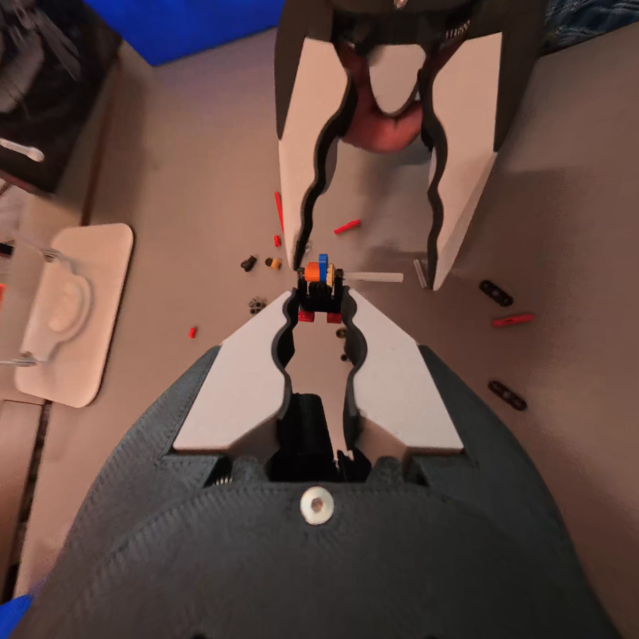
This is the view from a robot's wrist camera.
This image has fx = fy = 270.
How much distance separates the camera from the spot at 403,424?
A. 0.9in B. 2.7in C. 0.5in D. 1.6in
B. 2.7in
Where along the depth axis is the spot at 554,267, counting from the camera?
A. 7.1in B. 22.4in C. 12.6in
A. 7.1in
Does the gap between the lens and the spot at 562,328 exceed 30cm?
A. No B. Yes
A. No
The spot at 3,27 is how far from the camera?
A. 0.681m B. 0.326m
B. 0.326m
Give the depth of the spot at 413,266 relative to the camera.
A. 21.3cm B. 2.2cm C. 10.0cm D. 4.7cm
A. 21.3cm
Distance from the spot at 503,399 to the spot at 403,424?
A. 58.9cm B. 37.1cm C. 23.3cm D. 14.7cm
D. 14.7cm
